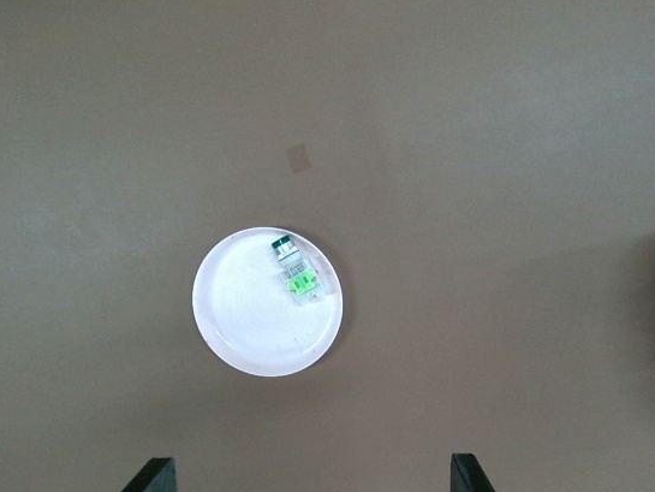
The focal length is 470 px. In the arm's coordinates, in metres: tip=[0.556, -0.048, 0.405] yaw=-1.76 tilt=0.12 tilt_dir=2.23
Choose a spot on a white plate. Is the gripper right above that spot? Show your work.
White plate: pixel (255, 326)
Where the gripper would land: (363, 280)
Gap right in the image: about -0.137 m
Gap up in the image: about -0.056 m
Image right, in the arm's axes = (cos(yaw), sin(yaw)) = (cos(-1.76), sin(-1.76)) = (-0.188, -0.982)
Image up, in the arm's axes = (-sin(yaw), cos(yaw)) = (0.982, -0.188)
Move = gap right * image right + gap up * image up = -0.137 * (-0.188, -0.982) + (-0.056) * (0.982, -0.188) = (-0.029, 0.145) m
Target = tip + move = (0.556, -0.048) + (-0.029, 0.145) = (0.527, 0.097) m
Length of the move = sqrt((-0.029)^2 + 0.145^2) = 0.148 m
Lined up (within 0.02 m)? 0.148 >= 0.02, so no
